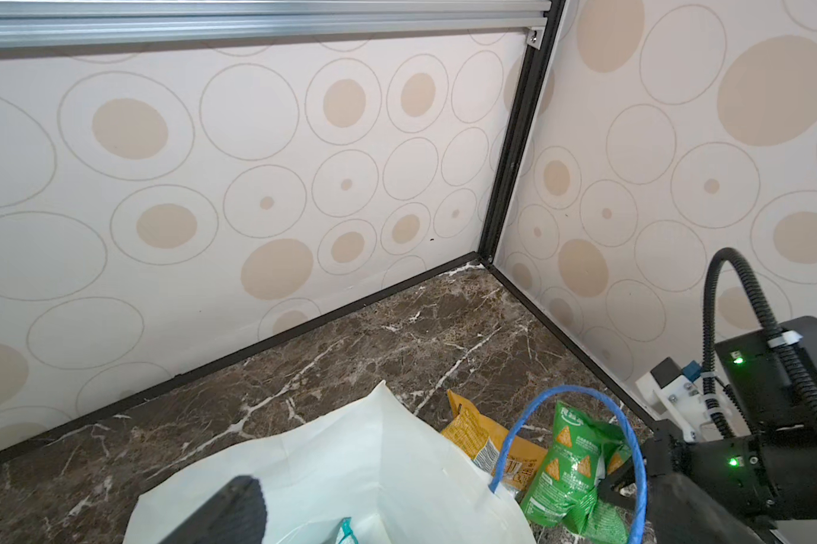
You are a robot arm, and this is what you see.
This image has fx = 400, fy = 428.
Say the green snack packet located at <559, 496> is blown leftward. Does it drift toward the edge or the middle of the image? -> The middle.
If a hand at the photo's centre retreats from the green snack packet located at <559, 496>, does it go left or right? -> Left.
